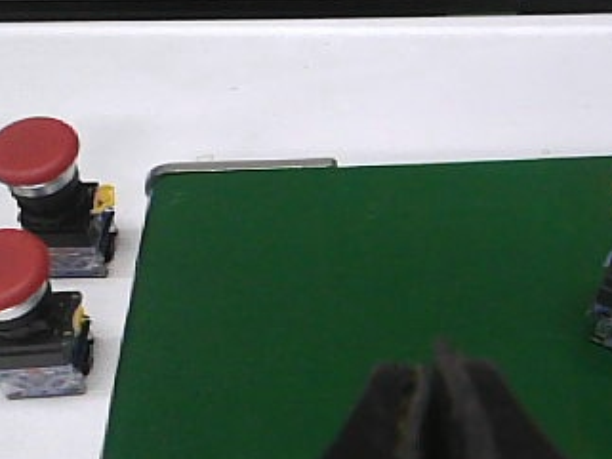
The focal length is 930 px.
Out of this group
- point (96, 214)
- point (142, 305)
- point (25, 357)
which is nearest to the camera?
point (142, 305)

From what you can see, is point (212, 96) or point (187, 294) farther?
point (212, 96)

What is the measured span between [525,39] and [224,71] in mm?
178

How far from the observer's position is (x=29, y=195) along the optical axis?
0.41 meters

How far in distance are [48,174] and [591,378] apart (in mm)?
232

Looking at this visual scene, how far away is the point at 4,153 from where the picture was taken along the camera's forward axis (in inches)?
16.08

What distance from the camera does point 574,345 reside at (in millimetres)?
329

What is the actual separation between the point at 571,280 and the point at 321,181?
0.365ft

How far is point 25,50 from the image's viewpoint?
569mm

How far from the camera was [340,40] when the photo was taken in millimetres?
555

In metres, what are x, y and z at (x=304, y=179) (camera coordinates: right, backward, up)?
(-0.001, -0.393, 0.021)

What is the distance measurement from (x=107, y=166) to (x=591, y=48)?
0.923 feet

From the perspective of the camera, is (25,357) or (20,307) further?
(25,357)

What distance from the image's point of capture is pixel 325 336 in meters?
0.34

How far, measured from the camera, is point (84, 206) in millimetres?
436

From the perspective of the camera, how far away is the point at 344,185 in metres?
0.39

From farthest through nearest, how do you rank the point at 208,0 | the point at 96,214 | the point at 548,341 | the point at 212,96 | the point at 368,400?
the point at 208,0 → the point at 212,96 → the point at 96,214 → the point at 548,341 → the point at 368,400

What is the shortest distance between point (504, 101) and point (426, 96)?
1.73 inches

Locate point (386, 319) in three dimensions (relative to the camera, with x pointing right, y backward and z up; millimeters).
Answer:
(30, -346, -33)

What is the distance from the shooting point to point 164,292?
14.30 inches

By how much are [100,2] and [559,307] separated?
0.37 metres

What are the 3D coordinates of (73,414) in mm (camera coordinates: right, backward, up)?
(-96, -411, -77)

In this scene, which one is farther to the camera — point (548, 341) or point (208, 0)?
point (208, 0)
